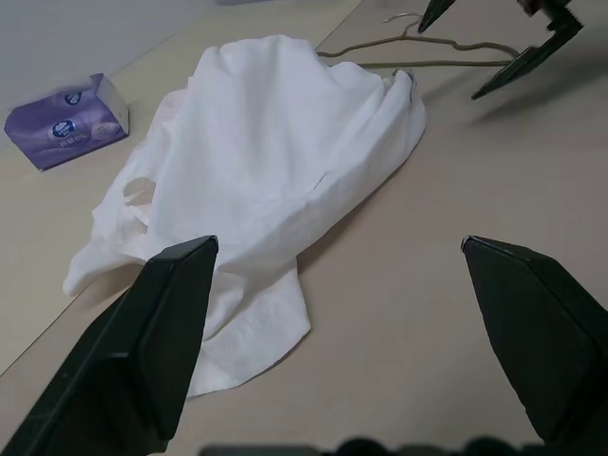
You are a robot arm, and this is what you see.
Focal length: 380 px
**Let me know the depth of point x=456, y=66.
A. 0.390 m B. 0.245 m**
A

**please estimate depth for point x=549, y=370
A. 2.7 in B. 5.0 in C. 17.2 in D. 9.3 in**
A

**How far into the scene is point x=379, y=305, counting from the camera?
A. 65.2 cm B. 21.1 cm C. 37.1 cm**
B

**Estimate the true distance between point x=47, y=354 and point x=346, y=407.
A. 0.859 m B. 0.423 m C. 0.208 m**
C

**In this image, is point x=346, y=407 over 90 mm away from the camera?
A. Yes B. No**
A

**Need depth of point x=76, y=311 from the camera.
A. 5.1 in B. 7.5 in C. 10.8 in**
C

